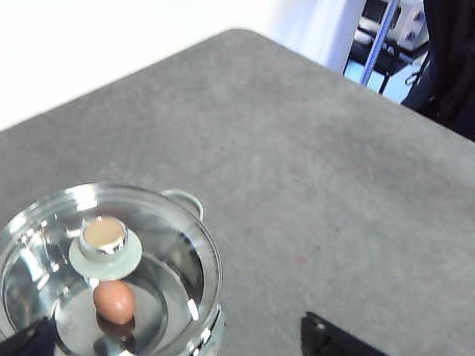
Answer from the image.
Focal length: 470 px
Is moving the gripper left a move away from the lid? Write 1 for yes and 0 for no. 0
which way should the gripper go, right or left, to line up with the brown egg? left
To land on the lid, should the brown egg move up or down on screen? up
